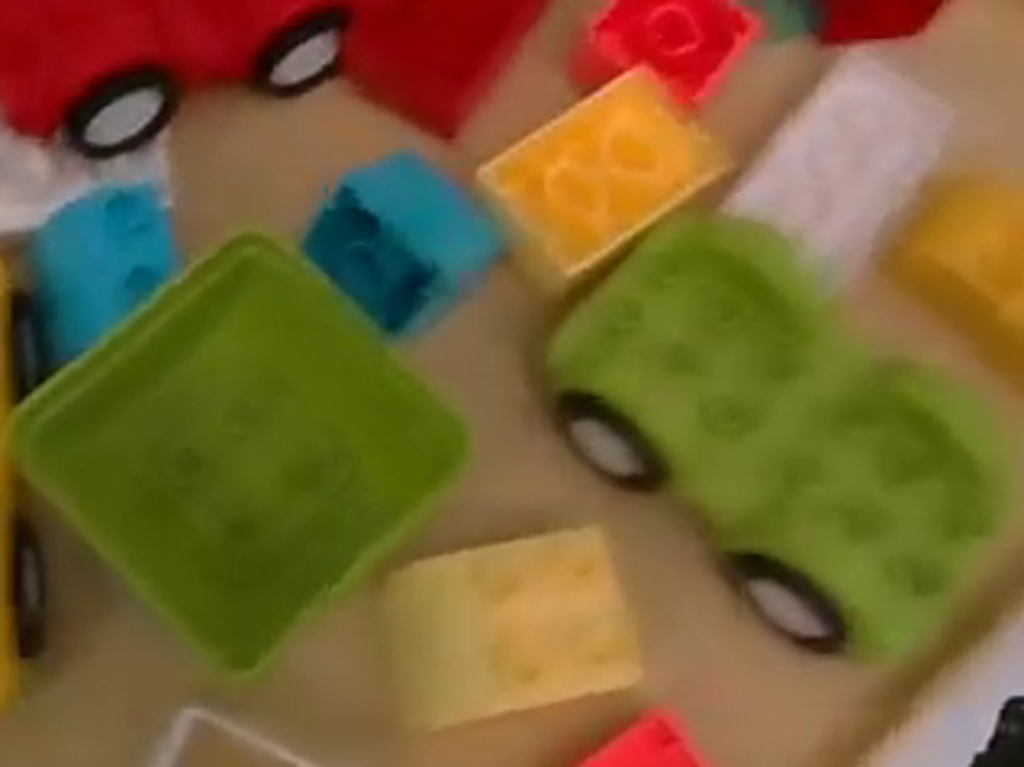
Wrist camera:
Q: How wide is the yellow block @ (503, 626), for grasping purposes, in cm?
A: about 3.1 centimeters
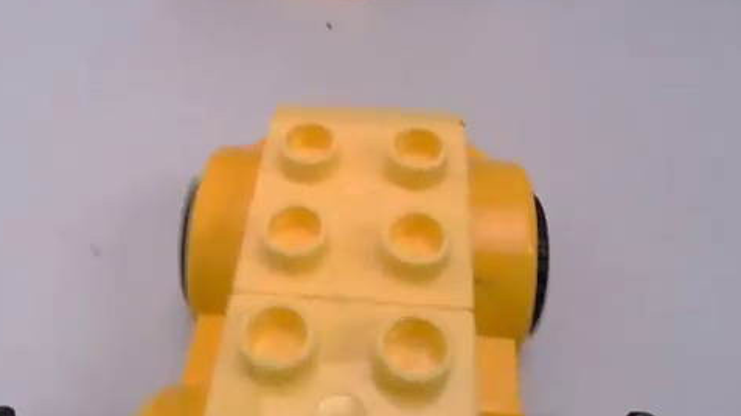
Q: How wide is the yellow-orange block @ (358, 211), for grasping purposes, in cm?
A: about 3.2 centimeters
